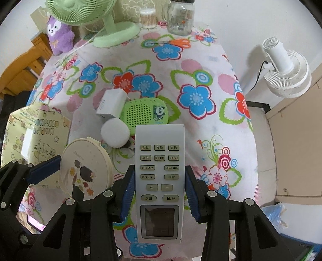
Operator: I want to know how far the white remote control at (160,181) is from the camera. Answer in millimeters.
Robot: 105 millimeters.
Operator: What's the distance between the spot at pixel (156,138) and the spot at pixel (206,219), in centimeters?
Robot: 7.6 centimeters.
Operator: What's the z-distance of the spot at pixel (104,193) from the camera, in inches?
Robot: 2.9 inches.
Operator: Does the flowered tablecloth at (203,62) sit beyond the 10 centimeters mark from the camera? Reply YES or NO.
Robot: YES.
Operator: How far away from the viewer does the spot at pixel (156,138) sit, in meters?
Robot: 0.113 meters.
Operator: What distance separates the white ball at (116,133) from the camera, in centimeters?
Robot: 21.0 centimeters.
